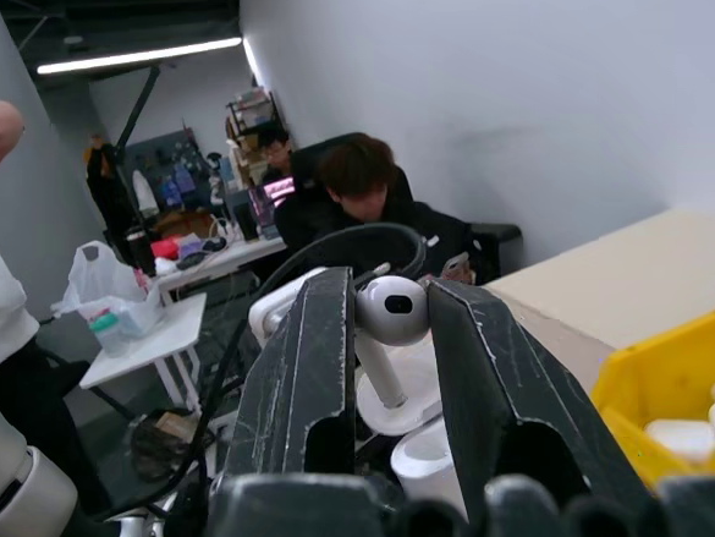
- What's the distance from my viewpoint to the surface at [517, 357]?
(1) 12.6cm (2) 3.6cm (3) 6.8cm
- (3) 6.8cm
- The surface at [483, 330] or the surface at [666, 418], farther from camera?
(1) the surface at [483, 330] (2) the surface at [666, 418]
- (2) the surface at [666, 418]
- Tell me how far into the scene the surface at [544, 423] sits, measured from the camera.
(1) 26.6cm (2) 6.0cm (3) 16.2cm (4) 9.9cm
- (2) 6.0cm
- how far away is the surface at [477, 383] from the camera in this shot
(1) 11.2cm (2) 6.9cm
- (2) 6.9cm
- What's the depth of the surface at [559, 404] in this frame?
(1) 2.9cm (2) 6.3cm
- (2) 6.3cm
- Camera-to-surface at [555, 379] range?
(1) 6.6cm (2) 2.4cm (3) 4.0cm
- (1) 6.6cm
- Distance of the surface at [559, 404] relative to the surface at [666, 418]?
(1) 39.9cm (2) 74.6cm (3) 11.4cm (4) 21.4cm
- (1) 39.9cm
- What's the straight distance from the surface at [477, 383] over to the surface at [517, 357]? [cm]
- 0.7cm.
